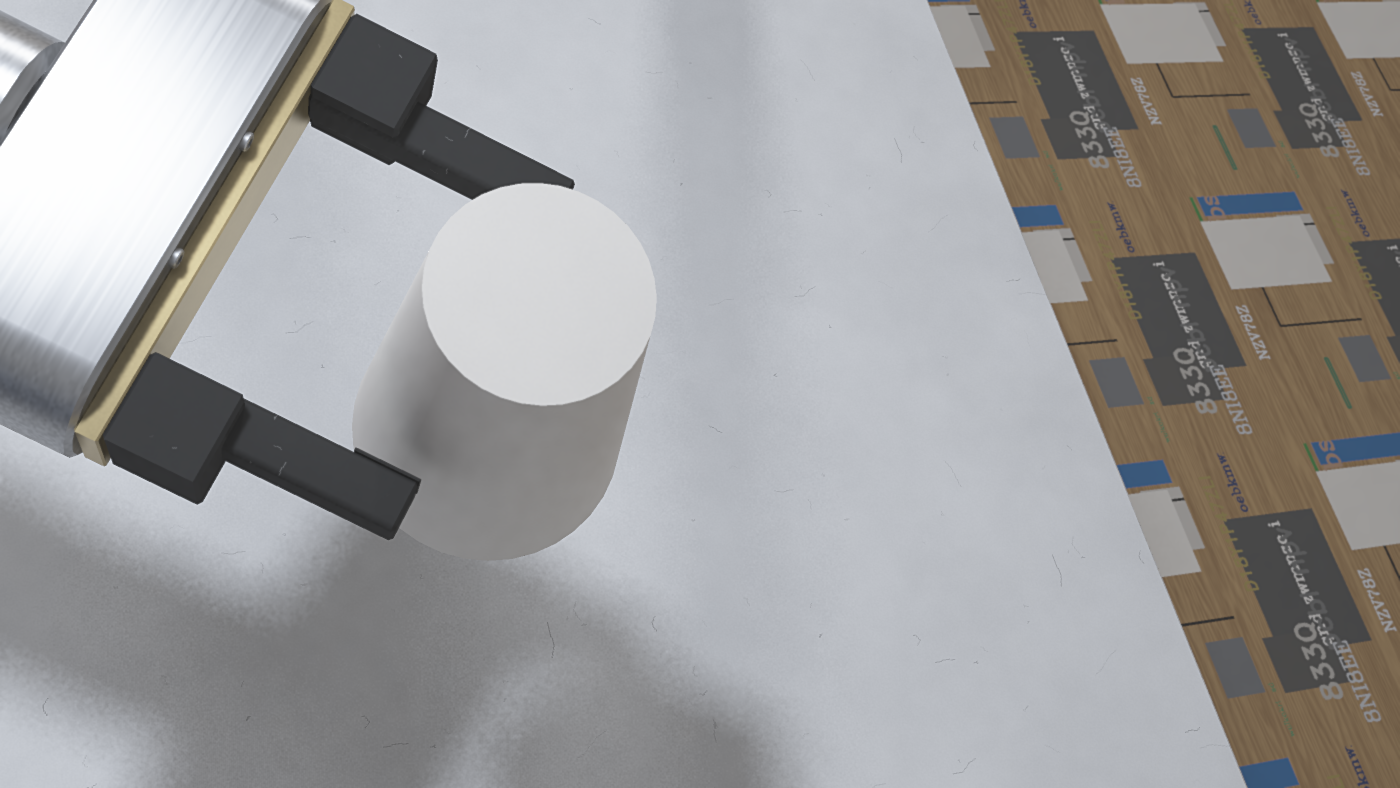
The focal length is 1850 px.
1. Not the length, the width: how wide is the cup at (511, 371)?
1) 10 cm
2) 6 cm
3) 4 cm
2
